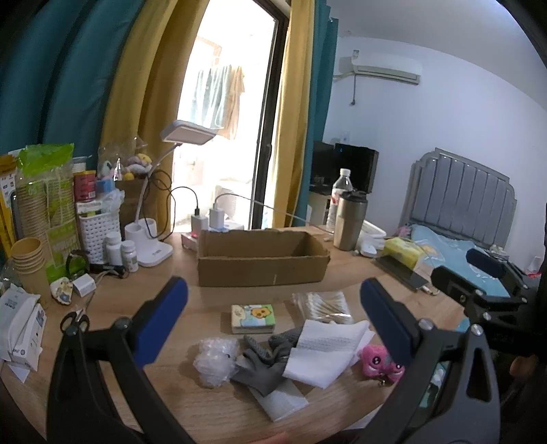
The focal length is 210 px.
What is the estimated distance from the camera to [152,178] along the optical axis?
1.495 ft

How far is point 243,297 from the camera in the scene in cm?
36.1

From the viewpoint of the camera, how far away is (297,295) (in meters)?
0.35

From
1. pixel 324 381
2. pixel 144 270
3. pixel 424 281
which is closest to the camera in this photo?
pixel 324 381

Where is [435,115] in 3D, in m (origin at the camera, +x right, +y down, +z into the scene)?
(1.760, -1.141, 1.533)

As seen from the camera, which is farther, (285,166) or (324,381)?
(285,166)

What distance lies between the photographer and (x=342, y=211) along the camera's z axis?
1.842ft

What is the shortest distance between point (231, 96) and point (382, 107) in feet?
5.25

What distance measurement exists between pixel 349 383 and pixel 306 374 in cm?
8.1

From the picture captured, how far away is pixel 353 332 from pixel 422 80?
2.65 m

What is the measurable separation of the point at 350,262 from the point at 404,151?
1977 mm

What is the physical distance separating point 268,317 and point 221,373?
4.72 inches

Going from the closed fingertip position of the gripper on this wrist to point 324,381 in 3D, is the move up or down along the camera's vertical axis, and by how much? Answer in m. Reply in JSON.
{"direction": "down", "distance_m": 0.138}

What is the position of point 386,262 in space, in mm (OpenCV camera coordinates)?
(315, 115, 510)

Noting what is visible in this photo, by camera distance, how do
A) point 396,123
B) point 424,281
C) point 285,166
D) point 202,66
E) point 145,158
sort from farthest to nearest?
1. point 396,123
2. point 202,66
3. point 285,166
4. point 145,158
5. point 424,281

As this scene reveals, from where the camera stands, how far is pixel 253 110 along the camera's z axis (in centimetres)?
161.8

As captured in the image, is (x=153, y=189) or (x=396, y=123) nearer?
(x=153, y=189)

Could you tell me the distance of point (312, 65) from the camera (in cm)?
107.3

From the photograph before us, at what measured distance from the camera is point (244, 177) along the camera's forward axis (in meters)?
1.96

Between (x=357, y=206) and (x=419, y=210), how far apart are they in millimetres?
1876

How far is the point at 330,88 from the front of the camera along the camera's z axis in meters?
1.59

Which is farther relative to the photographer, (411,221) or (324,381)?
(411,221)

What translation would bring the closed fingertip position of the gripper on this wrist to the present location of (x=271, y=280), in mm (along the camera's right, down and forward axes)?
(-1, 80, 264)

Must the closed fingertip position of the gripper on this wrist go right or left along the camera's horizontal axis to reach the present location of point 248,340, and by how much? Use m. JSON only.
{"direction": "left", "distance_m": 0.031}

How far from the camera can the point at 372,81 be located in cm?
180.5

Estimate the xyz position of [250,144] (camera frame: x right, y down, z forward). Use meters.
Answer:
(-0.192, -0.657, 1.733)

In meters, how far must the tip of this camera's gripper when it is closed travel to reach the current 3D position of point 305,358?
0.15
